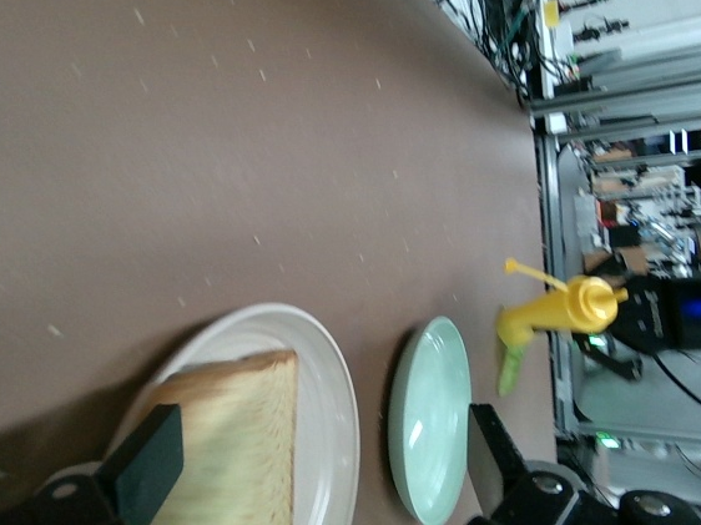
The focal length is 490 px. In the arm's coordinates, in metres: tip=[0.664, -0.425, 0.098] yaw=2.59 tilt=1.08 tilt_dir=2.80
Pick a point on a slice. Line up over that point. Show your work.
Slice: pixel (237, 403)
Going straight down, the gripper lands at: (159, 389)
Error right in the picture ≈ 0.024 m
Error up in the picture ≈ -0.009 m
Picture right, in the arm's axes = (cos(yaw), sin(yaw)) = (cos(2.59), sin(2.59)) = (-0.852, 0.524)
Picture up, in the arm's axes = (-sin(yaw), cos(yaw)) = (-0.524, -0.852)
Move = error right * picture right + error up * picture up = 0.024 * (-0.852, 0.524) + (-0.009) * (-0.524, -0.852) = (-0.016, 0.020) m
New position = tip + move = (0.664, -0.425) + (-0.016, 0.020) = (0.648, -0.405) m
Length of the move = sqrt((-0.016)^2 + 0.020^2) = 0.026 m
Lined up to begin with (within 0.02 m)? 0.026 >= 0.02, so no
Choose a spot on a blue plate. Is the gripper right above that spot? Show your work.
Blue plate: pixel (432, 388)
Going straight down, the gripper lands at: (159, 389)
Error right in the picture ≈ 0.365 m
Error up in the picture ≈ -0.075 m
Picture right, in the arm's axes = (cos(yaw), sin(yaw)) = (cos(2.59), sin(2.59)) = (-0.852, 0.524)
Picture up, in the arm's axes = (-sin(yaw), cos(yaw)) = (-0.524, -0.852)
Move = error right * picture right + error up * picture up = 0.365 * (-0.852, 0.524) + (-0.075) * (-0.524, -0.852) = (-0.272, 0.255) m
New position = tip + move = (0.664, -0.425) + (-0.272, 0.255) = (0.392, -0.170) m
Length of the move = sqrt((-0.272)^2 + 0.255^2) = 0.373 m
Lined up (within 0.02 m)? 0.373 >= 0.02, so no
